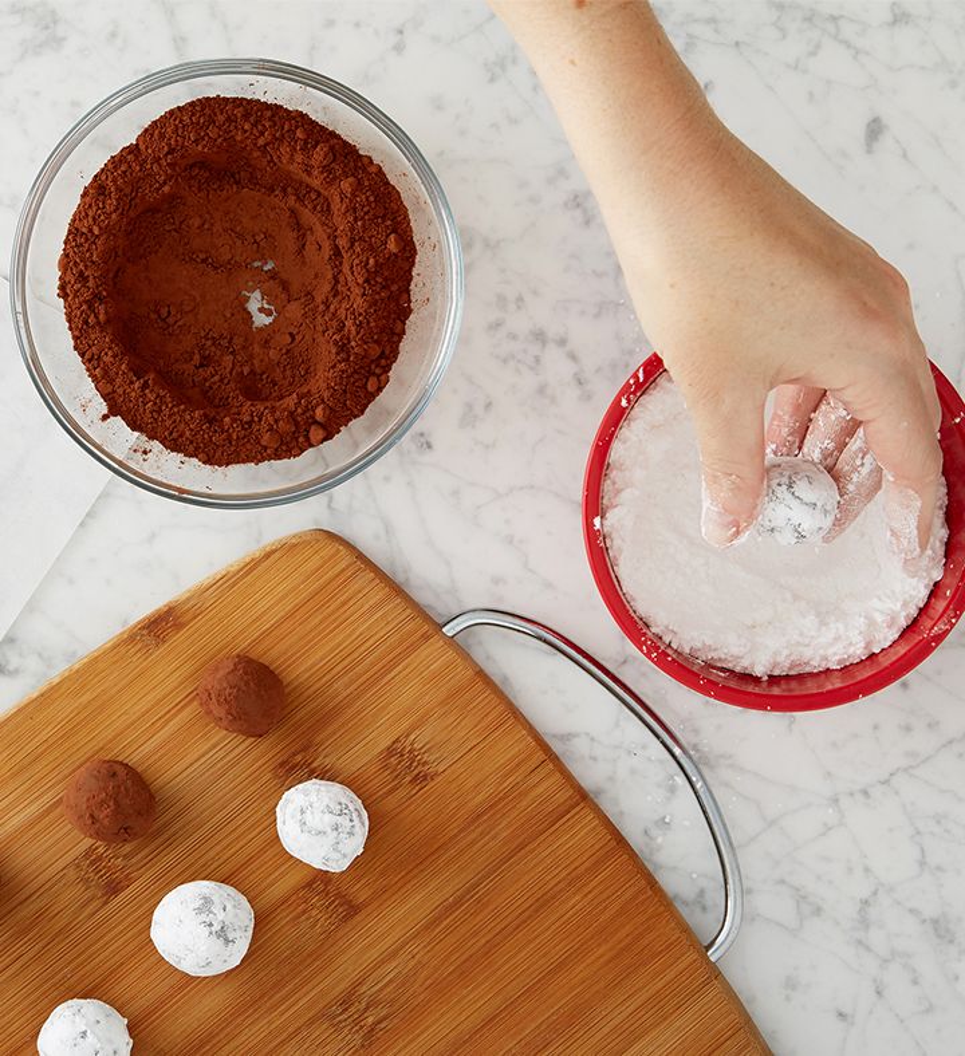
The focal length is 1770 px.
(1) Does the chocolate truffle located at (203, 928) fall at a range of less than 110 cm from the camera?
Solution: Yes.
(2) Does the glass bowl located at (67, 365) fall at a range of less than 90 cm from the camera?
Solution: Yes.
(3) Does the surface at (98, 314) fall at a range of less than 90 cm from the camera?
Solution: Yes.
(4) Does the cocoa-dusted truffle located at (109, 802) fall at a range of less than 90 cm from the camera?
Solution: Yes.
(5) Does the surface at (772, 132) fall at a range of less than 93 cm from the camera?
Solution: Yes.
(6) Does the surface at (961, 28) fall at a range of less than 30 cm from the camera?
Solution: No.
